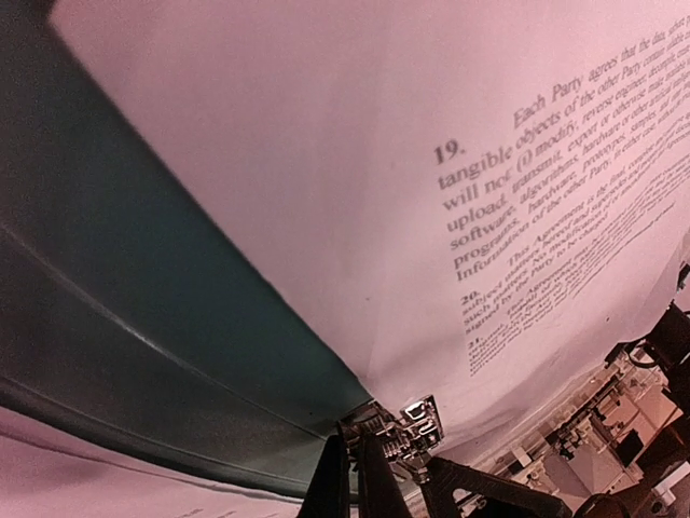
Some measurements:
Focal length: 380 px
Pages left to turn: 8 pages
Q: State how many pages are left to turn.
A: There are 8 pages left to turn.
Q: What's the camera's distance to the spot at (414, 430)? Round it.
A: 4 inches
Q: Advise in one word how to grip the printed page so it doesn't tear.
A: Gently
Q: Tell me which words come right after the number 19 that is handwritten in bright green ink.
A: The number 19 is printed in dark type, not handwritten in green, and the words after it are "Each Party agrees".
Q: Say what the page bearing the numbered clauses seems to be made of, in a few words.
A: Thin paper
